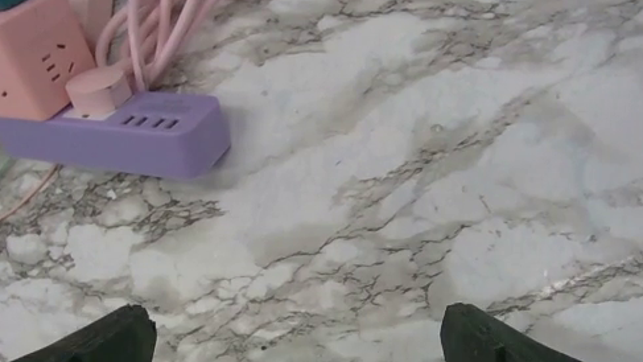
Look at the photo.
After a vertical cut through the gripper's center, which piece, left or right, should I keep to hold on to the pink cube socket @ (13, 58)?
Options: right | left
left
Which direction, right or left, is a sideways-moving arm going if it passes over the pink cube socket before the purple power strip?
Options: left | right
right
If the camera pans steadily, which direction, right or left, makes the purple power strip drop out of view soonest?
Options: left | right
right
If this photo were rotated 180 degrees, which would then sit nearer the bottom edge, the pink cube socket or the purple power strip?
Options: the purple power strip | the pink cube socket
the pink cube socket
